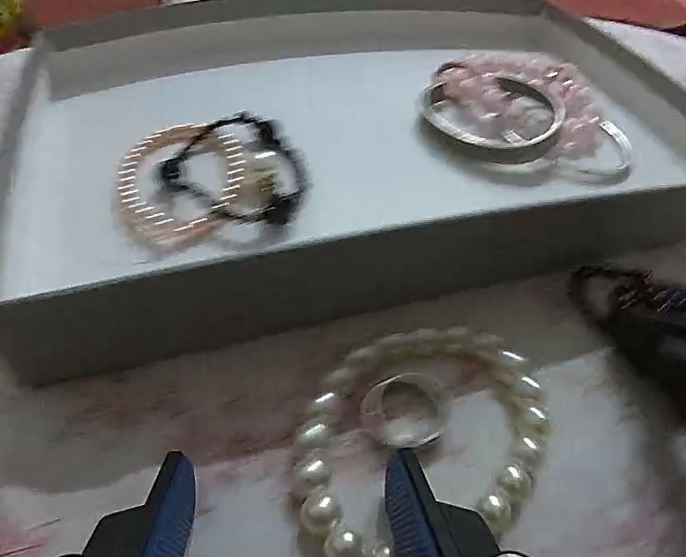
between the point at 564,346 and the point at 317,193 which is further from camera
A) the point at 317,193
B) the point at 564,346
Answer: A) the point at 317,193
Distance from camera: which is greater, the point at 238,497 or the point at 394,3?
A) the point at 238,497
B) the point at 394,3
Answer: B) the point at 394,3
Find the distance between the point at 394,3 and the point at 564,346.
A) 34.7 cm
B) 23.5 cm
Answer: B) 23.5 cm
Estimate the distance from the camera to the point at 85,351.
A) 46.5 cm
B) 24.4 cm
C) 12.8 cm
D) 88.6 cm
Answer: C) 12.8 cm
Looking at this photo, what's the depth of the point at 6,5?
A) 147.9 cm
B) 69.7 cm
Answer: A) 147.9 cm
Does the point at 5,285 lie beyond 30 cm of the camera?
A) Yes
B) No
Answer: B) No
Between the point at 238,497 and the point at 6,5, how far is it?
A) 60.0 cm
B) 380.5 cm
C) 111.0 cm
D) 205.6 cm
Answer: D) 205.6 cm
